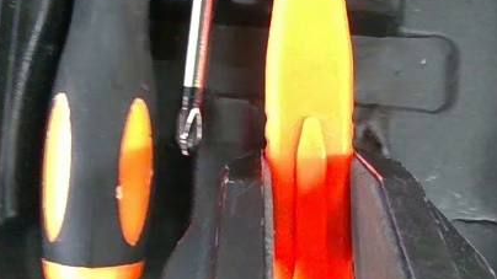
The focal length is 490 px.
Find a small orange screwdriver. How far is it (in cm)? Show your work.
Location: (97, 178)
Edges: (58, 70), (153, 78)
Size in pixels = √((153 − 58)² + (78 − 70)²) = 95 px
True size ≈ 2.0 cm
Distance from the camera = focal length × true size / size in pixels = 490 × 2.0 / 95 = 10.3 cm
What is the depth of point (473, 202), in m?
0.116
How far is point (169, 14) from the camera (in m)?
0.114
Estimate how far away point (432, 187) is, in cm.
11.6
